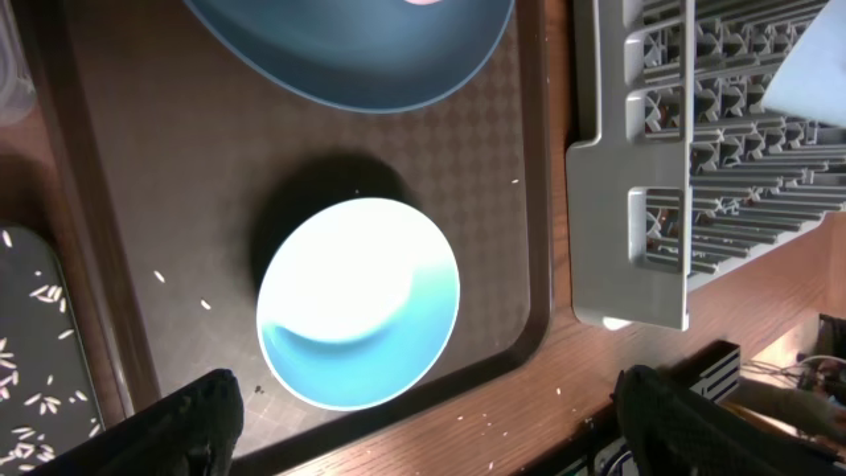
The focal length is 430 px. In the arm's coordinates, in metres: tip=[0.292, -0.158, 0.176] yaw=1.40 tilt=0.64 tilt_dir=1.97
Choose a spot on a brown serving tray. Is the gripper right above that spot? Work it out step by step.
Brown serving tray: at (204, 158)
Going straight down, the gripper lands at: (258, 260)
Error right in the image ≈ -0.026 m
Error up in the image ≈ 0.057 m
Image right, in the arm's axes = (cos(yaw), sin(yaw)) = (cos(1.40), sin(1.40)) = (0.170, 0.985)
Image up, in the arm's axes = (-sin(yaw), cos(yaw)) = (-0.985, 0.170)
Move = error right × image right + error up × image up = -0.026 × (0.170, 0.985) + 0.057 × (-0.985, 0.170) = (-0.061, -0.016) m
Target = tip + move = (0.292, -0.158) + (-0.061, -0.016) = (0.231, -0.174) m
Length of the move = √((-0.061)² + (-0.016)²) = 0.063 m
Lined up (within 0.02 m)? 0.063 ≥ 0.02, so no
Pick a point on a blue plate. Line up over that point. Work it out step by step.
Blue plate: at (360, 284)
Going straight down, the gripper lands at: (258, 260)
Error right in the image ≈ 0.063 m
Error up in the image ≈ -0.022 m
Image right, in the arm's axes = (cos(yaw), sin(yaw)) = (cos(1.40), sin(1.40)) = (0.170, 0.985)
Image up, in the arm's axes = (-sin(yaw), cos(yaw)) = (-0.985, 0.170)
Move = error right × image right + error up × image up = 0.063 × (0.170, 0.985) + (-0.022) × (-0.985, 0.170) = (0.032, 0.058) m
Target = tip + move = (0.292, -0.158) + (0.032, 0.058) = (0.324, -0.100) m
Length of the move = √(0.032² + 0.058²) = 0.066 m
Lined up already (within 0.02 m)? 0.066 ≥ 0.02, so no
